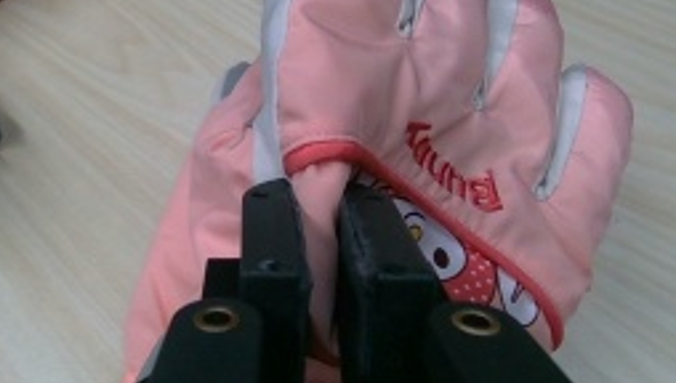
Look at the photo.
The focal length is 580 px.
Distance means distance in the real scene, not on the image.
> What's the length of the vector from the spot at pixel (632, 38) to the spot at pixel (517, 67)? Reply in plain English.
The distance of the spot at pixel (632, 38) from the spot at pixel (517, 67) is about 19.0 centimeters.
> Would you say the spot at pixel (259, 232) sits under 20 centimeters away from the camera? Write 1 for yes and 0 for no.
1
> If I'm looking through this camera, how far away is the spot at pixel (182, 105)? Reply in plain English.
From where the picture was taken, the spot at pixel (182, 105) is about 28.2 centimeters away.
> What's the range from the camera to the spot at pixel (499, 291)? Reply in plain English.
In this image, the depth of the spot at pixel (499, 291) is roughly 11.1 centimeters.
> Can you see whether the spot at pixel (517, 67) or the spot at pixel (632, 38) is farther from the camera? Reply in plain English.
Between the spot at pixel (517, 67) and the spot at pixel (632, 38), the greater distance from the camera belongs to the spot at pixel (632, 38).
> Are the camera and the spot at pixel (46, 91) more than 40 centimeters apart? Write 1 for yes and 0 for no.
0
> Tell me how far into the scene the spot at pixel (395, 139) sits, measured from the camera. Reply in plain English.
Measured from the camera, the spot at pixel (395, 139) is 10.6 centimeters away.
